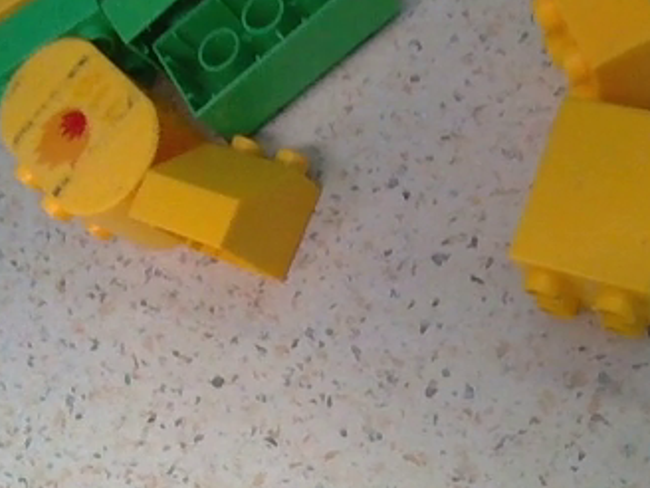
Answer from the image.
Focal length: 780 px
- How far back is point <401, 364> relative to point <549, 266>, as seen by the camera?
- 4 centimeters
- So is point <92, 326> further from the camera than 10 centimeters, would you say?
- Yes
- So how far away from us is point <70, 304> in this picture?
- 25 centimeters
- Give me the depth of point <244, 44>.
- 23 centimeters
